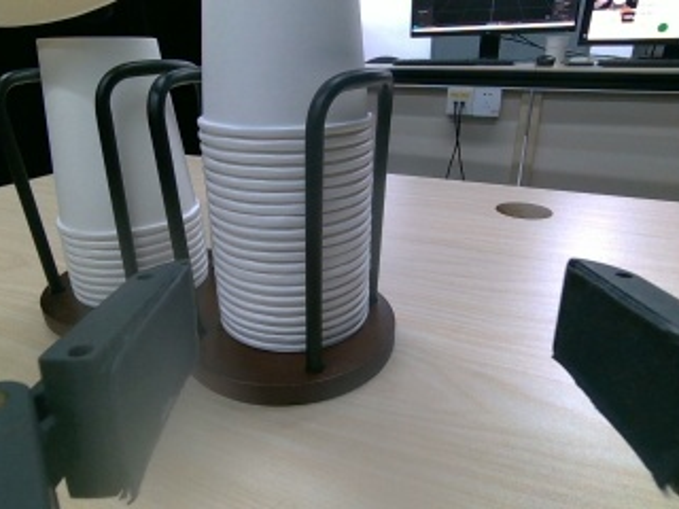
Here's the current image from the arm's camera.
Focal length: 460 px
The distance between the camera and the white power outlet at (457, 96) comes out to 1.508 m.
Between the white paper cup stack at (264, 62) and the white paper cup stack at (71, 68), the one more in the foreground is the white paper cup stack at (264, 62).
